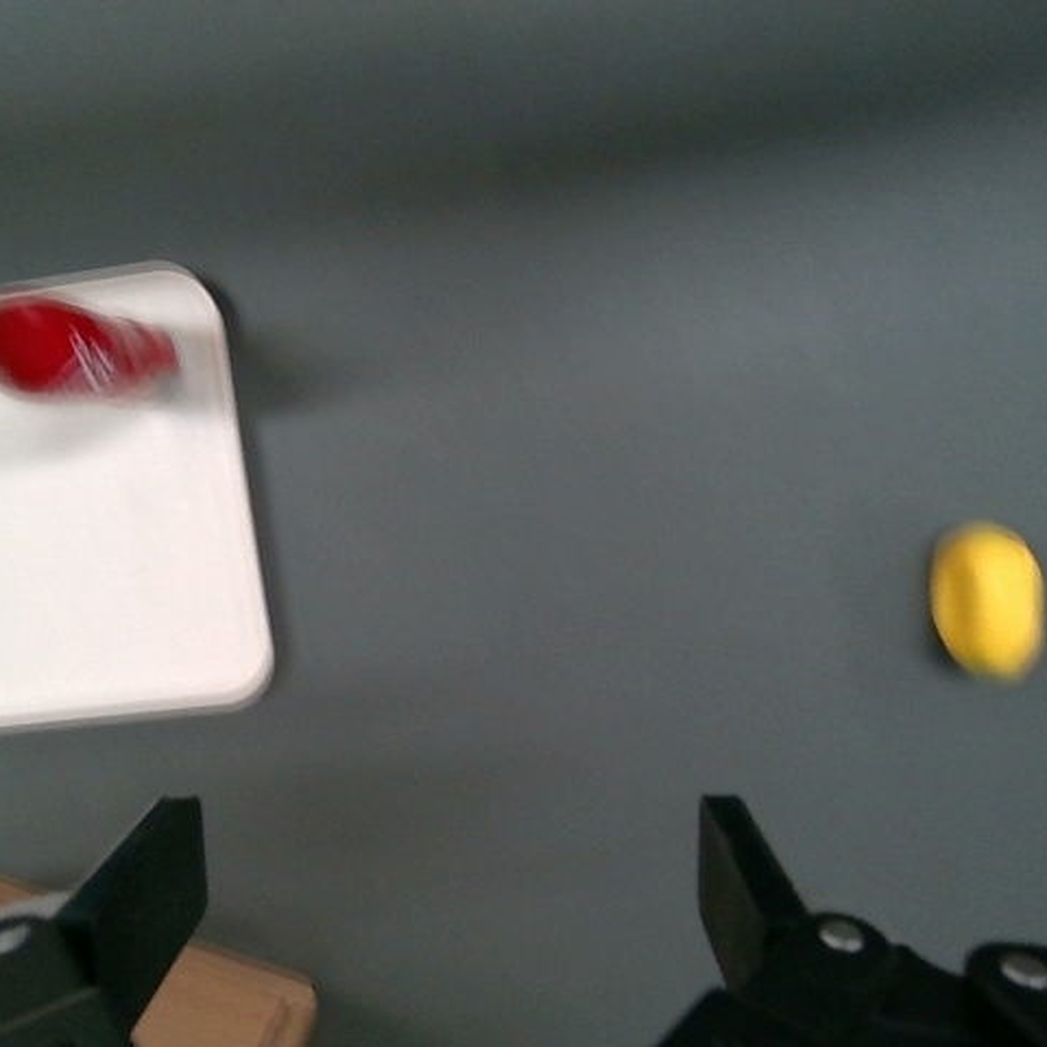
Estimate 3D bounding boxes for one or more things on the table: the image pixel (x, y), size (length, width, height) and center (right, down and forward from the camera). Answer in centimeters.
- yellow lemon: [987, 585]; [8.6, 5.1, 4.1]; [26.3, 4.4, 48.8] cm

